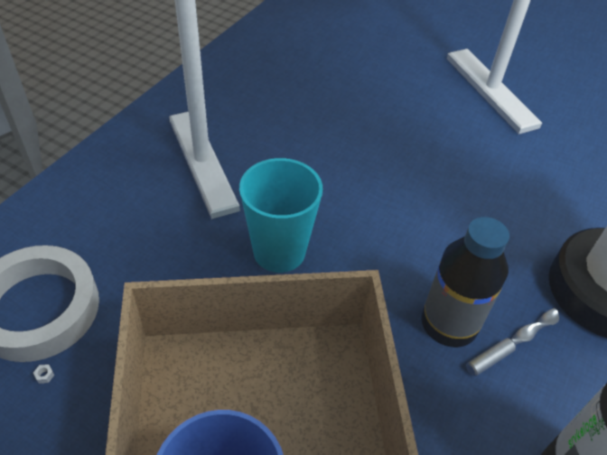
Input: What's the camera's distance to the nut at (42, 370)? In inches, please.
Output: ~19.7 inches.
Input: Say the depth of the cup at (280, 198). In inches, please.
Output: ~22.8 inches.
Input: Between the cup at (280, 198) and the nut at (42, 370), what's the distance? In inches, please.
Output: ~10.0 inches.
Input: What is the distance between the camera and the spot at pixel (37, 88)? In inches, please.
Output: ~78.4 inches.
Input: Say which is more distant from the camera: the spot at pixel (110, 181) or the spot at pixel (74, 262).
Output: The spot at pixel (110, 181).
